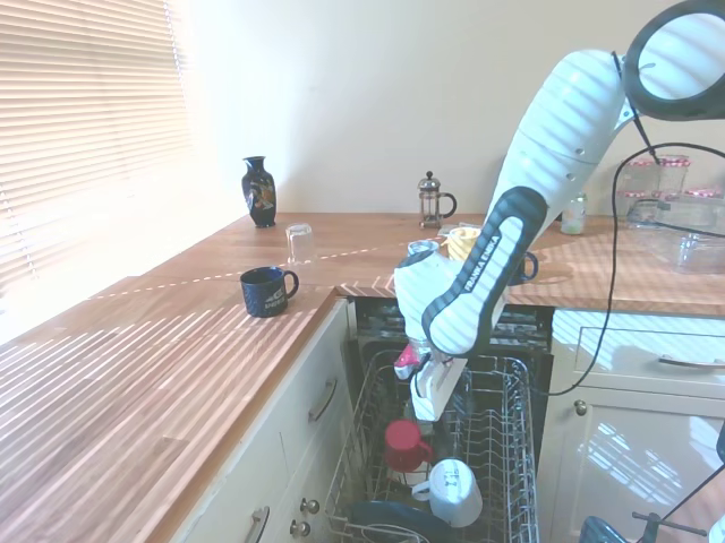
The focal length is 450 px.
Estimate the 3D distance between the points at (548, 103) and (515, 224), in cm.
14.4
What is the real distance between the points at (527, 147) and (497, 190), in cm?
6.1
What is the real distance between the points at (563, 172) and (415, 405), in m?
0.420
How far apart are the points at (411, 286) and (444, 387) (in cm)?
19.0
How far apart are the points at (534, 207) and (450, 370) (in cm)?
36.2
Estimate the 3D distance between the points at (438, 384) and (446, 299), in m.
0.207
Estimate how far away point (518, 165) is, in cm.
56.3
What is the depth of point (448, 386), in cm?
78.1
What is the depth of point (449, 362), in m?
0.772
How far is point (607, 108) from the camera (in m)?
0.506
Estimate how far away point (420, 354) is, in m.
0.762
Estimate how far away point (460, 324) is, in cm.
60.8
